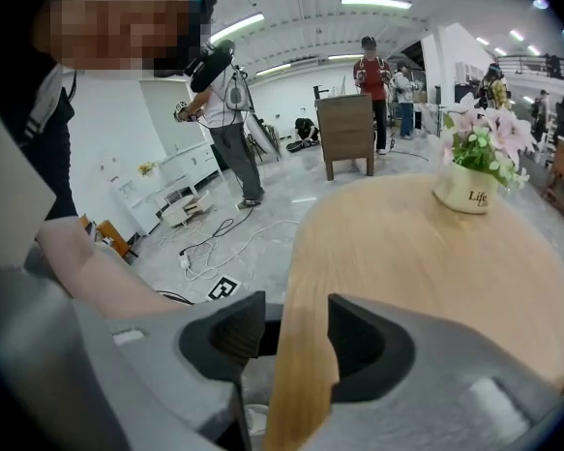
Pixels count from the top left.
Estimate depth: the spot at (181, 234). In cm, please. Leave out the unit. 139.5
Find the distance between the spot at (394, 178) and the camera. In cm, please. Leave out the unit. 28.5
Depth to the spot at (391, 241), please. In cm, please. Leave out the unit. 17.0
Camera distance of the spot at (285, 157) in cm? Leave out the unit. 283.9
